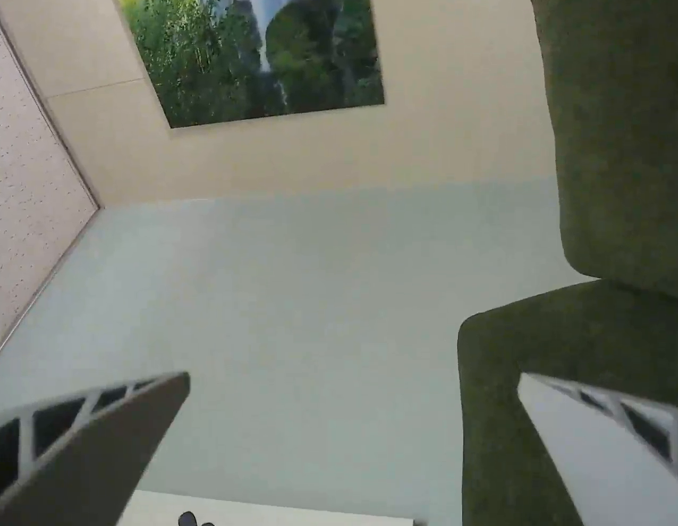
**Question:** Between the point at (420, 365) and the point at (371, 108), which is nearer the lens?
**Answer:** The point at (420, 365)

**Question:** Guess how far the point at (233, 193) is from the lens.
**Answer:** Roughly 2.06m

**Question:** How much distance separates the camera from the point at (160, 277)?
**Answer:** Roughly 1.78m

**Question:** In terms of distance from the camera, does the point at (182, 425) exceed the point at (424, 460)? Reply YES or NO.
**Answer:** YES

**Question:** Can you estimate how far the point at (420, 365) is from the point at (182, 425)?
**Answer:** Roughly 0.62m

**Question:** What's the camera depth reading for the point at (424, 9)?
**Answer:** Roughly 1.48m

